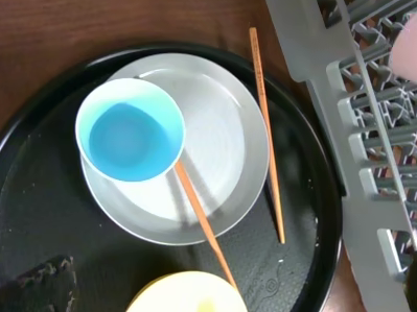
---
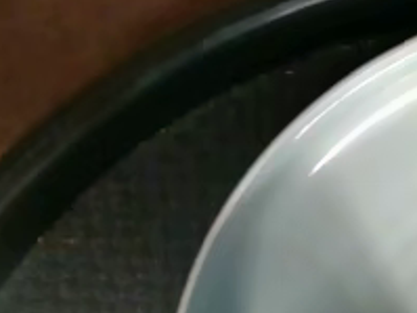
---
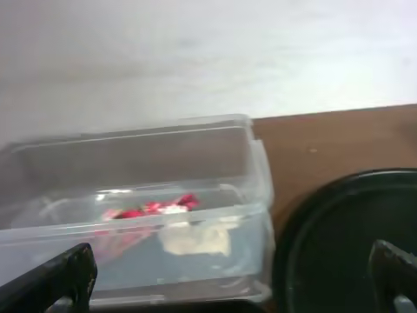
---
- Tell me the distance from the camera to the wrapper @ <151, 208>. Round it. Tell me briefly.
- Approximately 0.35 m.
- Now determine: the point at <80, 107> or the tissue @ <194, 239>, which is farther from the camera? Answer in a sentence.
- That would be the point at <80, 107>.
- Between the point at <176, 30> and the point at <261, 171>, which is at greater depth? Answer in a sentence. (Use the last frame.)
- The farther one is the point at <176, 30>.
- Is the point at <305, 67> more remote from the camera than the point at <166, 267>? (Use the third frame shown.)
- yes
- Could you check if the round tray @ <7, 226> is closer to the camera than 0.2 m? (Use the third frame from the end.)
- no
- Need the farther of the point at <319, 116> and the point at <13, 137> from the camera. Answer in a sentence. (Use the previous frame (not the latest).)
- The farther one is the point at <13, 137>.
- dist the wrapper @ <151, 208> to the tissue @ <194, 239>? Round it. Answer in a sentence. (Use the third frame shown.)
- I get 0.10 m.
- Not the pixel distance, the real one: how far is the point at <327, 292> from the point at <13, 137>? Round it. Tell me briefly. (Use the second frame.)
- Just about 0.09 m.
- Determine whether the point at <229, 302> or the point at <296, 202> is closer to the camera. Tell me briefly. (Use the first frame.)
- Closer: the point at <229, 302>
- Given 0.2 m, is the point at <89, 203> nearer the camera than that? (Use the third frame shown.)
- no
